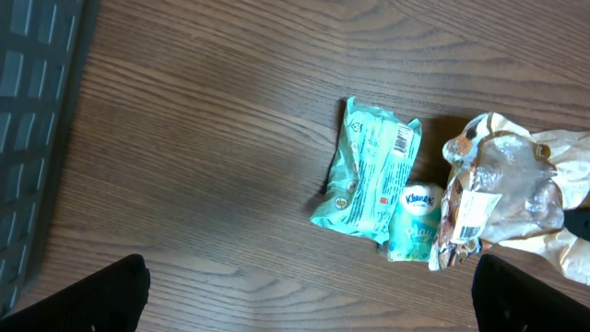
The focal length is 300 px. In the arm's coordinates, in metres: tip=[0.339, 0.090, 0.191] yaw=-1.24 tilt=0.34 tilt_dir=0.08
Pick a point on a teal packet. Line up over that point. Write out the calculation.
Teal packet: pixel (378, 139)
Where the gripper would land: (277, 176)
Gap right in the picture ~ 0.089 m
Gap up in the picture ~ 0.037 m
Picture right, in the arm's axes = (cos(yaw), sin(yaw)) = (cos(-1.24), sin(-1.24)) = (0.325, -0.946)
Picture up, in the arm's axes = (-sin(yaw), cos(yaw)) = (0.946, 0.325)
Move = gap right * picture right + gap up * picture up = 0.089 * (0.325, -0.946) + 0.037 * (0.946, 0.325) = (0.064, -0.072) m
Goal = tip + move = (0.339, 0.090) + (0.064, -0.072) = (0.403, 0.018) m
Distance to move = sqrt(0.064**2 + (-0.072)**2) = 0.096 m
Lined up already (within 0.02 m)? 0.096 >= 0.02, so no
